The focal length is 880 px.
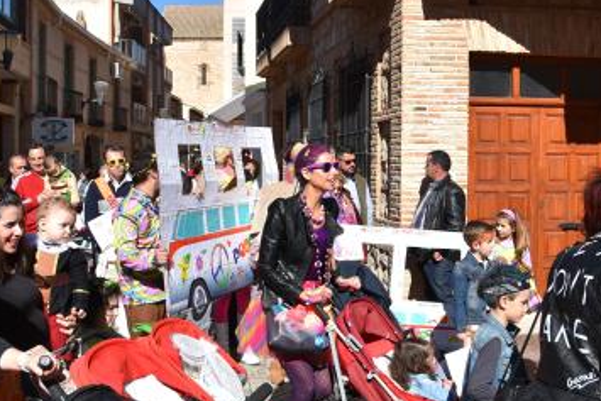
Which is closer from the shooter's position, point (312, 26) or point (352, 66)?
point (352, 66)

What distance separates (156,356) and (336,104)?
11154mm

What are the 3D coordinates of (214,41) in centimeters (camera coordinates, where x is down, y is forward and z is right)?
(-1288, 7115, -697)

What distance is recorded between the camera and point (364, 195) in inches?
384

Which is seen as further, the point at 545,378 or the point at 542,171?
the point at 542,171

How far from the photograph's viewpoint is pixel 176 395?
382 cm

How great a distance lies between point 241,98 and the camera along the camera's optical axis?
29994 mm

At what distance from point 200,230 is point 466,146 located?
4586 mm

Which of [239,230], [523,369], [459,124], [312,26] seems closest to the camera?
[523,369]

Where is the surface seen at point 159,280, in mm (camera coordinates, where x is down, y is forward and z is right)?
(592, 6572, -1044)

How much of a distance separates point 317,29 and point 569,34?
6.58 m

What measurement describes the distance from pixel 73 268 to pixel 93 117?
36.2 metres

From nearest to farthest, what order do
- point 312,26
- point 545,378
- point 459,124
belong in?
point 545,378
point 459,124
point 312,26

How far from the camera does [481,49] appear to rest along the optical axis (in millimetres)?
10195

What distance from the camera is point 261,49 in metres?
23.3

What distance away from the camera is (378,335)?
5399mm

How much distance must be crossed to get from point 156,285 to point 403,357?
92.2 inches

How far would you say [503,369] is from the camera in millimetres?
4191

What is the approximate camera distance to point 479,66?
1052cm

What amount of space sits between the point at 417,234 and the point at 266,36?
14.6 m

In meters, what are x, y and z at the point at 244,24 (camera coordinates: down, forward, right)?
(-8.00, 39.88, -2.53)

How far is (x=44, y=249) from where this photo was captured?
5199 mm

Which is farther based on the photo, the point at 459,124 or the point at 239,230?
the point at 459,124
